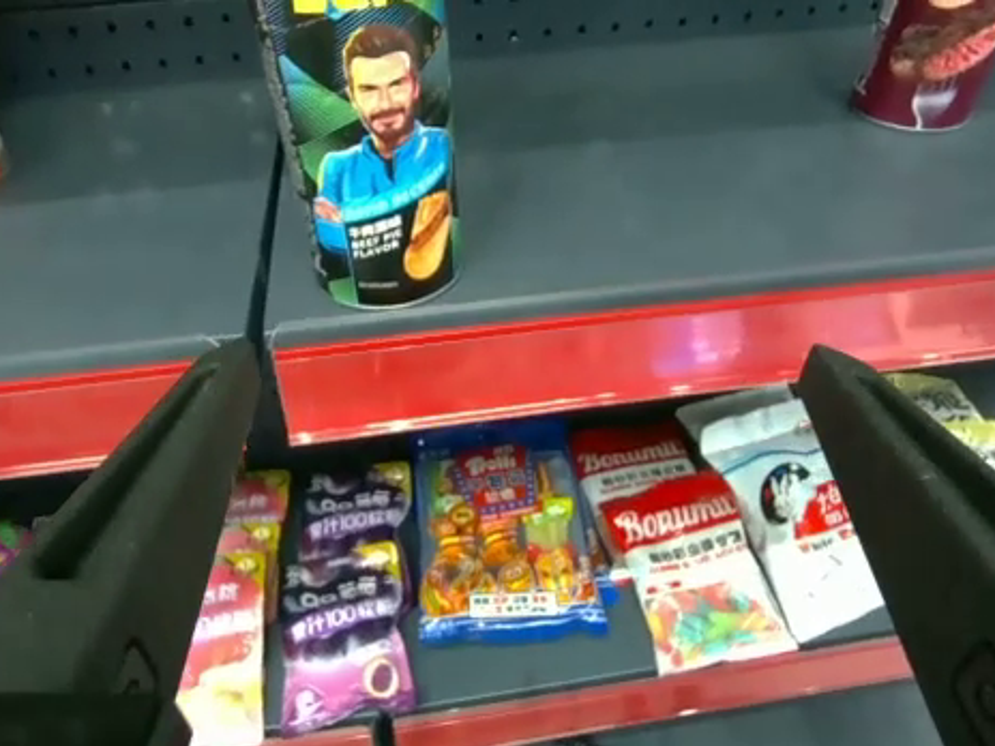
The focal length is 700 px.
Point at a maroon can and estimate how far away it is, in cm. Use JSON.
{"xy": [942, 35], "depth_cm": 35.5}
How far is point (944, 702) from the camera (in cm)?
8.8
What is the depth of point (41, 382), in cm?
27.1
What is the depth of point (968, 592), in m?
0.08
